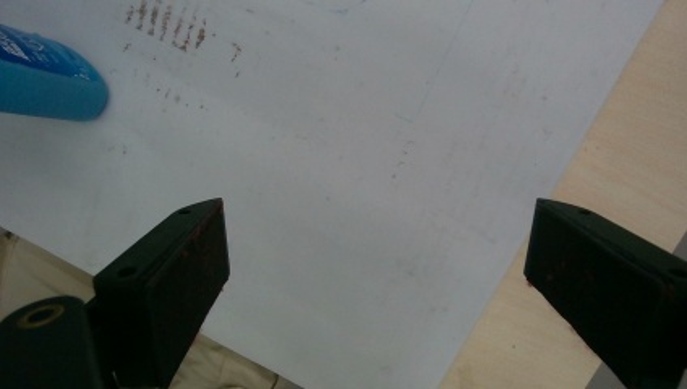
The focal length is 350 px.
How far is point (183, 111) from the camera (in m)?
0.315
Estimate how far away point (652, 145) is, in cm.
29.0
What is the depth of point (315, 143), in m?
0.305
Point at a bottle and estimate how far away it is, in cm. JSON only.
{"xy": [44, 76], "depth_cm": 26.6}
